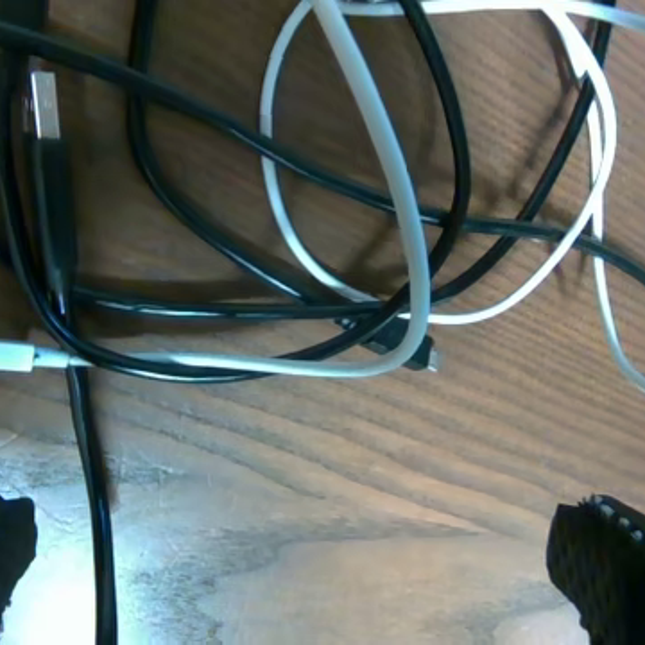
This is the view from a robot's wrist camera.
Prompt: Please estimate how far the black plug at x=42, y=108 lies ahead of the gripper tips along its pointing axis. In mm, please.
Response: 63

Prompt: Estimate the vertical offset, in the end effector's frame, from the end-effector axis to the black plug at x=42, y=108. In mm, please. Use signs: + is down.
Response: -59

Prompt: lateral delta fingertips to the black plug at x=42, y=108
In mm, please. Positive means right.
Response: -55

